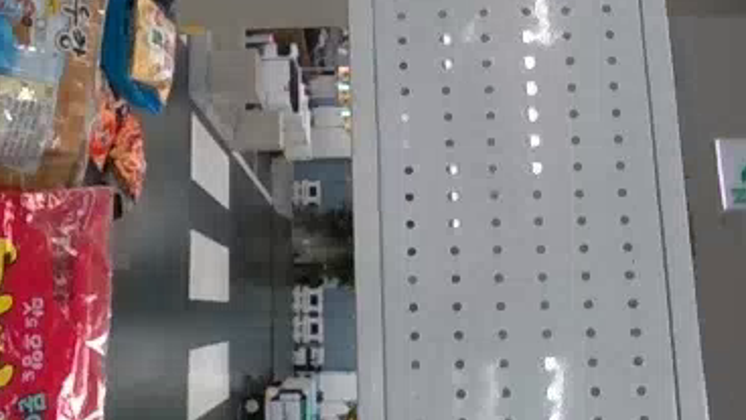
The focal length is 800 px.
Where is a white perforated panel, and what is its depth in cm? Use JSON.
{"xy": [519, 165], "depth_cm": 46.2}
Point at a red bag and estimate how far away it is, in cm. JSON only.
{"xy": [13, 327], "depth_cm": 42.6}
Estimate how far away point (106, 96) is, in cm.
157.8
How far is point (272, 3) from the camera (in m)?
2.284
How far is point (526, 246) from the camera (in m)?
0.453
